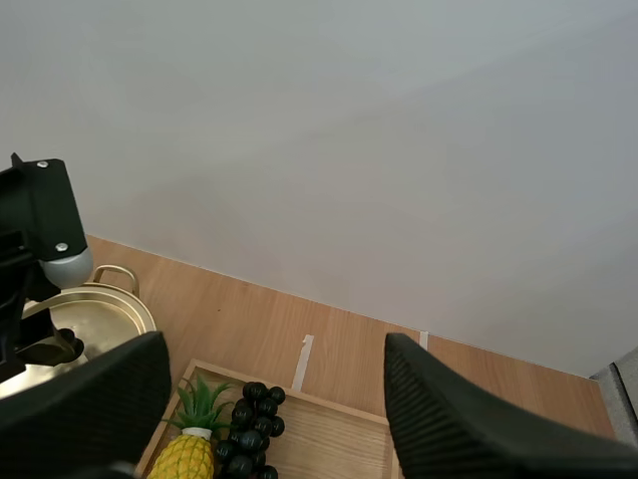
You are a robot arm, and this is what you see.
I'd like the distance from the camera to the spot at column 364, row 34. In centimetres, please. Approx. 31.8 centimetres
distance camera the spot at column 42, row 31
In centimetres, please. Approx. 37.7 centimetres
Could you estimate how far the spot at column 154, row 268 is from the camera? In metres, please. Approx. 0.566 metres
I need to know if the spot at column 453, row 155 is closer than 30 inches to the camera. Yes
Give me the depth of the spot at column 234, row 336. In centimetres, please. Approx. 51.4 centimetres
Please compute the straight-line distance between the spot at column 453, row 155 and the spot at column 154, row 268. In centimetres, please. Approx. 43.4 centimetres
